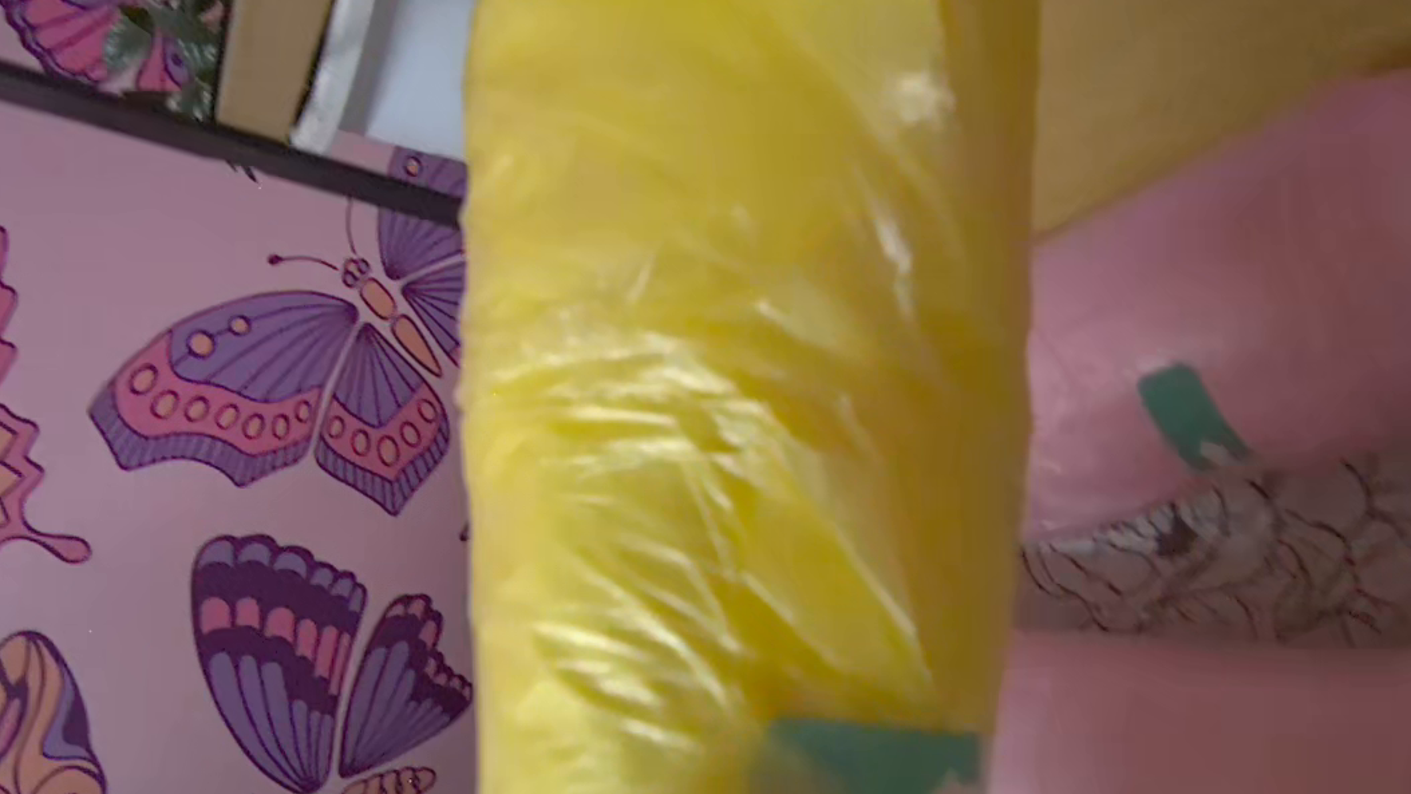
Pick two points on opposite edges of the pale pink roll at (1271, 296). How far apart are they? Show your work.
Real size ≈ 4.9 cm
Edges: (1230, 145), (1317, 462)
Size in the image = √((1317 - 1230)² + (462 - 145)²) = 329 px
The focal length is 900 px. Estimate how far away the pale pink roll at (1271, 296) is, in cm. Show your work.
Distance from the camera = focal length × real size / size in the image = 900 × 4.9 / 329 = 13.4 cm
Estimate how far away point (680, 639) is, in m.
0.065
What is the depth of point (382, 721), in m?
0.543
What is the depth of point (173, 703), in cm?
48.5
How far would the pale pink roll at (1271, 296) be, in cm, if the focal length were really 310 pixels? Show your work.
Distance from the camera = focal length × real size / size in the image = 310 × 4.9 / 329 = 4.6 cm
